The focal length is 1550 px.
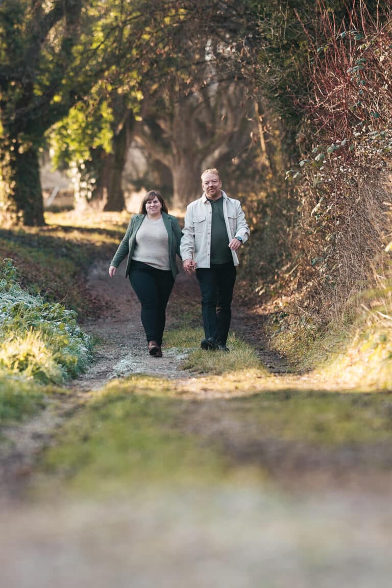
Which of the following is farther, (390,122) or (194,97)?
(194,97)

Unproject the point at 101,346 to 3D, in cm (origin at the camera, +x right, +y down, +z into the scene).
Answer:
(-125, 70, 2056)

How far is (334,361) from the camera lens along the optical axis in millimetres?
14727

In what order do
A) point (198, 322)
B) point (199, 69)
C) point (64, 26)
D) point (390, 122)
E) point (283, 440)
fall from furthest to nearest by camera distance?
point (64, 26), point (199, 69), point (198, 322), point (390, 122), point (283, 440)

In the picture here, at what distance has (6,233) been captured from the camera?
36875mm

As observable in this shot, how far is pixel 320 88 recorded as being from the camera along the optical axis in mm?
20844

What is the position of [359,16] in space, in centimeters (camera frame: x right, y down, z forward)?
(232, -393, 2189)

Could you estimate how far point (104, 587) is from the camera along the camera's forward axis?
6133mm

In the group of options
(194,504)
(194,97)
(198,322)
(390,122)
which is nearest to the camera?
(194,504)

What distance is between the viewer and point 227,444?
9.25 m

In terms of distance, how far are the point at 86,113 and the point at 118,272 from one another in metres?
5.13

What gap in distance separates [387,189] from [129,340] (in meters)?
7.40

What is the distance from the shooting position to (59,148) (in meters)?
51.4

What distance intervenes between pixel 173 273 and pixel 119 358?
1256mm

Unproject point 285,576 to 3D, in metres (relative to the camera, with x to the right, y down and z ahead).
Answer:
(0.35, 1.12, 6.15)

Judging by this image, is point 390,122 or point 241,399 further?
point 390,122

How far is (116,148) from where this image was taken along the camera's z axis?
57.6 meters

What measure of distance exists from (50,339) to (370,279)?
3.52 meters

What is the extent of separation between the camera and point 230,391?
1273 centimetres

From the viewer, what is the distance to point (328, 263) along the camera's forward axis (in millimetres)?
19219

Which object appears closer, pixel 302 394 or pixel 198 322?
pixel 302 394

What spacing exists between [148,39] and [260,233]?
4.99m

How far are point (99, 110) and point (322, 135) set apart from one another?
19225 mm
